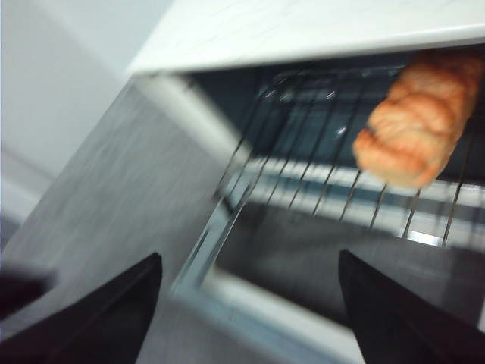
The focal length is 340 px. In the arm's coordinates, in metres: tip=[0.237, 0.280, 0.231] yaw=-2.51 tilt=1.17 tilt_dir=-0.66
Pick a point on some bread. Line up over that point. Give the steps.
Bread: at (405, 147)
Spot straight below the gripper: below the image
Gap right in the image ≈ 0.062 m
Gap up in the image ≈ 0.097 m
Image right, in the arm's axes = (cos(yaw), sin(yaw)) = (cos(-2.51), sin(-2.51)) = (-0.807, -0.590)
Image up, in the arm's axes = (-sin(yaw), cos(yaw)) = (0.590, -0.807)
Move = gap right · image right + gap up · image up = 0.062 · (-0.807, -0.590) + 0.097 · (0.590, -0.807) = (0.007, -0.115) m
New position = tip + move = (0.237, 0.280) + (0.007, -0.115) = (0.244, 0.165) m
Length of the move = √(0.007² + (-0.115)²) = 0.115 m
Already lined up (within 0.02 m)? 0.115 ≥ 0.02, so no
